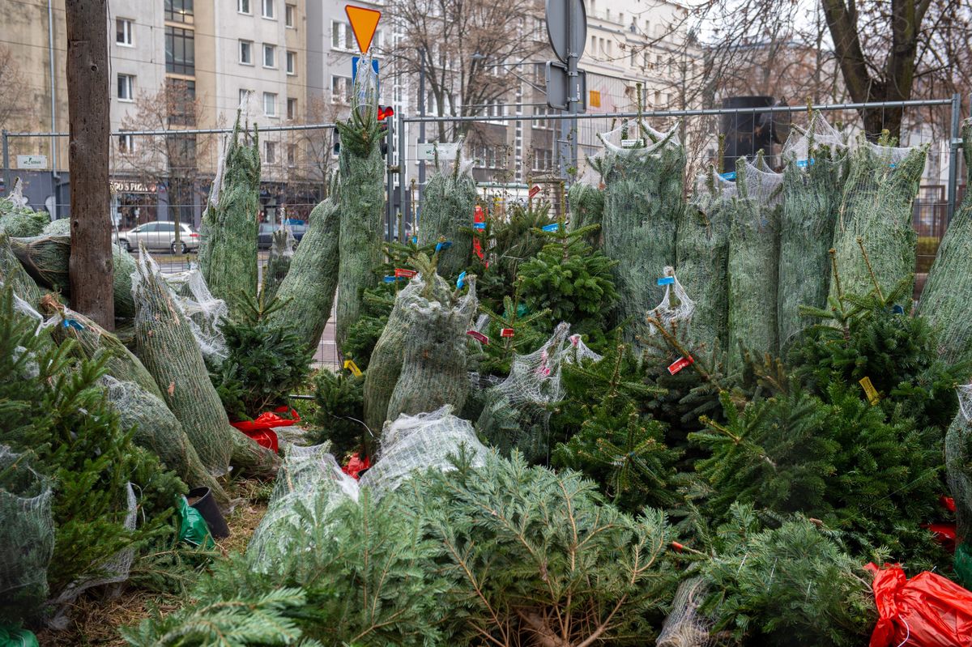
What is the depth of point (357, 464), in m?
4.879
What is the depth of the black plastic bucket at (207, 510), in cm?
420.3
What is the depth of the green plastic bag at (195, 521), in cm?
397.9
